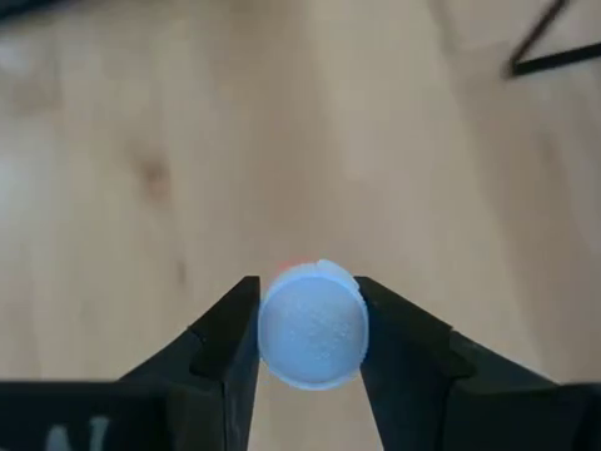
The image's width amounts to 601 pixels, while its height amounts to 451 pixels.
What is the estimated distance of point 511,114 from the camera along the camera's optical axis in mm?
308

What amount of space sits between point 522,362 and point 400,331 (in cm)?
25.6

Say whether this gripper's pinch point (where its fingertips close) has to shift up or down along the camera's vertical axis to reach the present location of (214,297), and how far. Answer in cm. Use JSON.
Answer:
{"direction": "down", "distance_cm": 3.9}

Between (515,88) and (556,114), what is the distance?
0.034 m

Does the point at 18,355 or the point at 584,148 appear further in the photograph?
the point at 18,355

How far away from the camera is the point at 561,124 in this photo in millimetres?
303

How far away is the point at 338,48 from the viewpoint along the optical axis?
0.334 metres

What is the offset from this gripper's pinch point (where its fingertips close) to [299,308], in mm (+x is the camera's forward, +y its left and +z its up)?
(-25, 1, 0)

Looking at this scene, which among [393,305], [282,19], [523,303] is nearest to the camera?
[393,305]

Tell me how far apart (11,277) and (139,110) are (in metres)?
0.189

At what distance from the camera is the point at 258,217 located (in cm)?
31.9

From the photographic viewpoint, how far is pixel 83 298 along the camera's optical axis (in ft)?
1.072

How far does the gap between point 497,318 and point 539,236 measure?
64mm

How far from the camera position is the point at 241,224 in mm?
320

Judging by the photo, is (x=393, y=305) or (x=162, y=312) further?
(x=162, y=312)

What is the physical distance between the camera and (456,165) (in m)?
0.307

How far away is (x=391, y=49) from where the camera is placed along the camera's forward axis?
328mm

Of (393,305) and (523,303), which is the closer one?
(393,305)

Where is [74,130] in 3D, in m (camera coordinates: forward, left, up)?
(0.354, 0.209, 0.088)

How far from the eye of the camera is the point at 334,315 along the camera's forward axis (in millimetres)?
85

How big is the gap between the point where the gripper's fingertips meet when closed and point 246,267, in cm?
21.0

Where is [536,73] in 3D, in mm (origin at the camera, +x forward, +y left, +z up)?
(311, -174, 113)

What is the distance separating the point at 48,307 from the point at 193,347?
0.336 meters

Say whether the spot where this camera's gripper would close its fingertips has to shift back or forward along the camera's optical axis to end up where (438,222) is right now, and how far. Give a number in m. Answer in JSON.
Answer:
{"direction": "forward", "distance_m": 0.192}

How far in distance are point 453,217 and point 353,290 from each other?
23.7 cm

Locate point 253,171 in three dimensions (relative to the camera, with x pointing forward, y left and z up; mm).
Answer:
(326, 39, 44)

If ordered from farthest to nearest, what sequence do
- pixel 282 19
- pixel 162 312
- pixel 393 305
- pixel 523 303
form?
pixel 282 19
pixel 162 312
pixel 523 303
pixel 393 305
